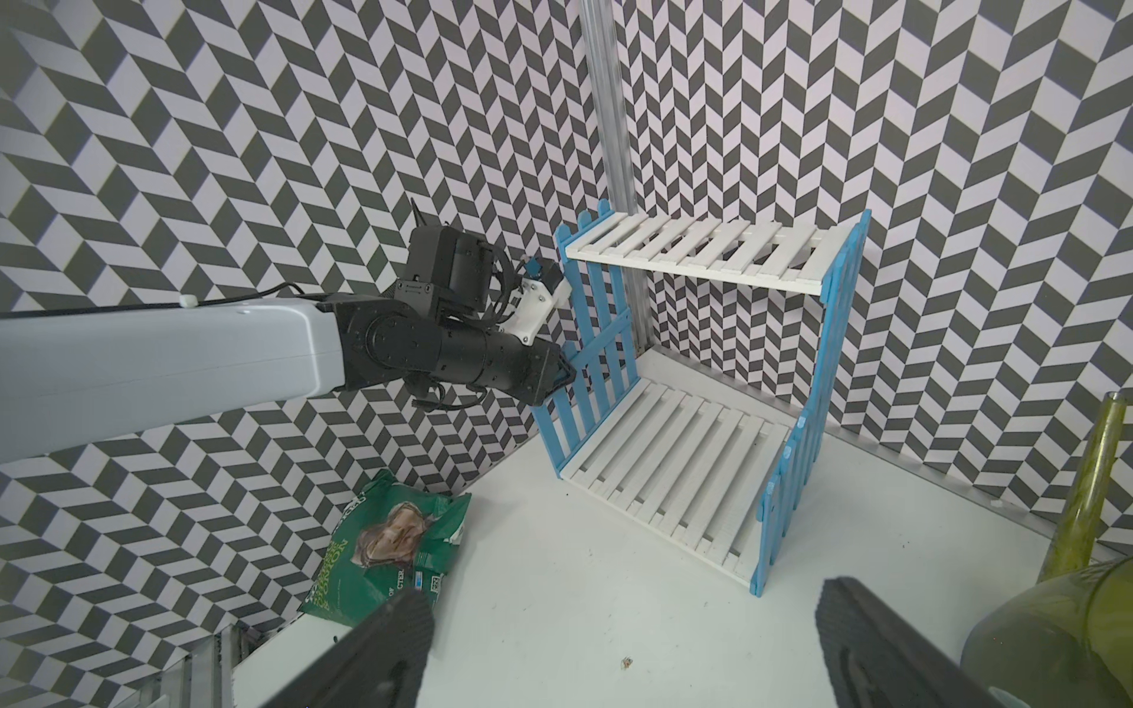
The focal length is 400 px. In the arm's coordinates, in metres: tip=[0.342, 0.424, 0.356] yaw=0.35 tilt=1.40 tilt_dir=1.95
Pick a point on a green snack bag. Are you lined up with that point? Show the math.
Green snack bag: at (393, 553)
Spot straight below the gripper: below the picture
Gap right in the picture ≈ -0.277 m
Gap up in the picture ≈ 0.195 m
Picture right, in the arm's axes = (cos(yaw), sin(yaw)) = (cos(0.35), sin(0.35)) = (0.939, 0.343)
Picture up, in the arm's axes = (-sin(yaw), cos(yaw)) = (-0.343, 0.939)
Move = gap right × picture right + gap up × picture up = -0.277 × (0.939, 0.343) + 0.195 × (-0.343, 0.939) = (-0.327, 0.088) m
Goal = tip + move = (0.342, 0.424) + (-0.327, 0.088) = (0.015, 0.512) m
Distance to move = √((-0.327)² + 0.088²) = 0.339 m
Lined up (within 0.02 m)? 0.339 ≥ 0.02, so no
